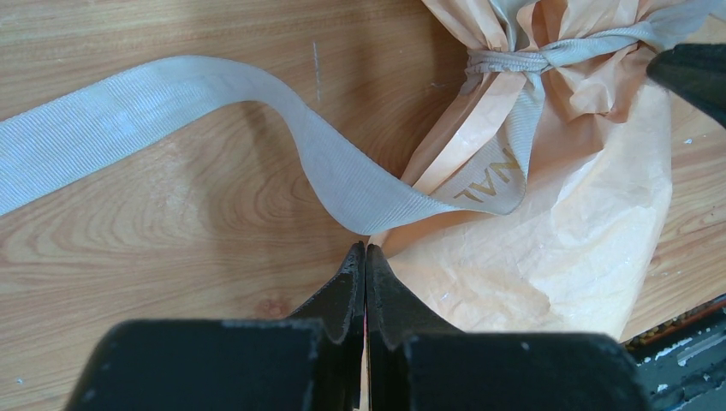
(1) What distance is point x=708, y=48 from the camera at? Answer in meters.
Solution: Roughly 0.102 m.
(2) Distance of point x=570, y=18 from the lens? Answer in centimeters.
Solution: Around 10.6 cm.
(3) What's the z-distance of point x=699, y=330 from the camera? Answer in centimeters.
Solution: It's 30.0 cm away.
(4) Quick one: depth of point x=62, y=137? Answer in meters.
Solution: I'd estimate 0.124 m.
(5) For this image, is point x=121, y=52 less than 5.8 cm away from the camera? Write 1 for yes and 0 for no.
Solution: 0
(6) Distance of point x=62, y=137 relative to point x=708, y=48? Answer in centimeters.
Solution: I get 20.1 cm.
